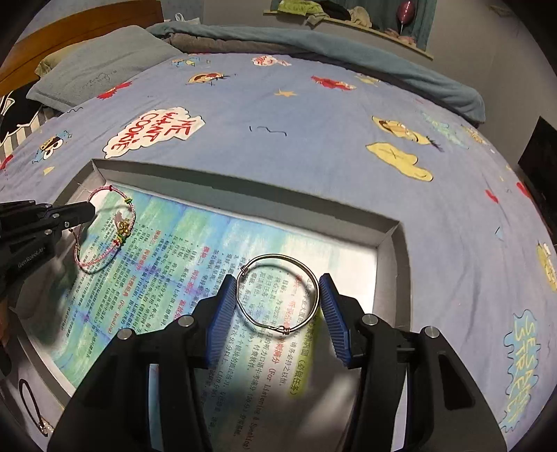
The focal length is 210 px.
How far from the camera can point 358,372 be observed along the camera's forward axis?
99mm

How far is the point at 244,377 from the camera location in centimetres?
9.8

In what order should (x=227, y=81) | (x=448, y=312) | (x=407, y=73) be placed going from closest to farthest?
1. (x=448, y=312)
2. (x=227, y=81)
3. (x=407, y=73)

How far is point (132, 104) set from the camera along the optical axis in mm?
338

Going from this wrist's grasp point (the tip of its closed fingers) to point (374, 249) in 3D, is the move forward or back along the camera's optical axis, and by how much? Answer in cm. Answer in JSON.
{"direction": "forward", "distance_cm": 2.0}

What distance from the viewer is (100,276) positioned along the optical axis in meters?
0.12

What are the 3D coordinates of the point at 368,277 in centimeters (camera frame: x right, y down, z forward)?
(6.6, 3.5, 13.9)

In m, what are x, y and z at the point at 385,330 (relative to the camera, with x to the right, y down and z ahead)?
(0.042, 0.040, 0.068)

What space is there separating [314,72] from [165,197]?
646 millimetres

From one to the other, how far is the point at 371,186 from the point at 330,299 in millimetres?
155

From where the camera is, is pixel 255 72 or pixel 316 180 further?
pixel 255 72

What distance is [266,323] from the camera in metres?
0.12

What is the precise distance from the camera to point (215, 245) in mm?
151

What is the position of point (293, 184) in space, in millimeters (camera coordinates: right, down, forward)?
(16, -41, 201)

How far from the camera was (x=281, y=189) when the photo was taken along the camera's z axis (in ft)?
0.47

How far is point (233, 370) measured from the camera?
0.10 metres

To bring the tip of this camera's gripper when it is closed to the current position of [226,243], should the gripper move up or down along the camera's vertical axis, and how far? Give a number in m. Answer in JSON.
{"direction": "up", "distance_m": 0.025}

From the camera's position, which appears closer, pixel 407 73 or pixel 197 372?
pixel 197 372

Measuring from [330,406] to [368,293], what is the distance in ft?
0.26

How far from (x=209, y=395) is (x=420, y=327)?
14.7 cm

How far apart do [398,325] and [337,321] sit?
0.147 ft

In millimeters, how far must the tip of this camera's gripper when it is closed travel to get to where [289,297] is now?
10

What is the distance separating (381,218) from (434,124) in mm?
532

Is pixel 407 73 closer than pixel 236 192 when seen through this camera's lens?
No

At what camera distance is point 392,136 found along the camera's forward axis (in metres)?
0.30

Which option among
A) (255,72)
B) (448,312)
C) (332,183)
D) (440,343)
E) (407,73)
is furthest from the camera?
(407,73)

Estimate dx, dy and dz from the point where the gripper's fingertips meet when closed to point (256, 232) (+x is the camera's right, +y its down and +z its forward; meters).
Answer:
(-0.016, -0.033, 0.030)
